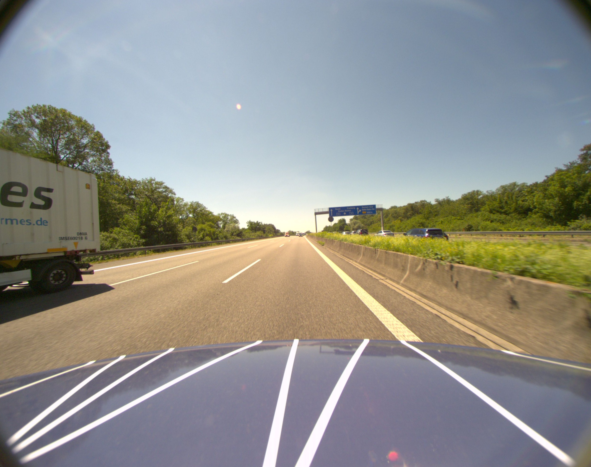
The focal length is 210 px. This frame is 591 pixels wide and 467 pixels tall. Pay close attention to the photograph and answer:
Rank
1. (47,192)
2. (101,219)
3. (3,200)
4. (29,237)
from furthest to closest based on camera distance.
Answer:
(101,219)
(47,192)
(29,237)
(3,200)

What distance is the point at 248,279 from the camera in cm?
773

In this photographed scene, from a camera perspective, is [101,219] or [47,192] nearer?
[47,192]

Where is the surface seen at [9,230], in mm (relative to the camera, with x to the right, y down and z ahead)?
(-7100, -124, 5122)

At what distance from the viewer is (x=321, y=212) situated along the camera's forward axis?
6081 centimetres

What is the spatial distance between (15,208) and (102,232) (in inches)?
90.6

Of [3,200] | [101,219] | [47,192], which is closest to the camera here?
[3,200]

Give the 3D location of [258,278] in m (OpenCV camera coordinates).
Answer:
(-1.42, 1.61, 7.75)

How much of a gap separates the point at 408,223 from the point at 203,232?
44.8 metres

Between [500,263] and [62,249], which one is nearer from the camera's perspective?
[500,263]

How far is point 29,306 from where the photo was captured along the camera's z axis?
535cm

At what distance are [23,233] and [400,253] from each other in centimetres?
1015

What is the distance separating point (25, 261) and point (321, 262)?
34.1ft

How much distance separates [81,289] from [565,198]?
36650mm

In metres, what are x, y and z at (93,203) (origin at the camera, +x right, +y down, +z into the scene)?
(-7.11, -1.15, 7.28)

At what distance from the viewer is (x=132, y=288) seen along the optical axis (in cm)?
685

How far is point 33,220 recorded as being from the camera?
18.3 ft

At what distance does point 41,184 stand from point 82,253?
2273 mm

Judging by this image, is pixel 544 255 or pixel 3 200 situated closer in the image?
pixel 544 255

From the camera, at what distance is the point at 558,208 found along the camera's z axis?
2072 cm

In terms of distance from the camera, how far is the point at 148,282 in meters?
7.60

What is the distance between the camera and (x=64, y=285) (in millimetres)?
6334

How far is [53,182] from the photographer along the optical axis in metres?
6.07
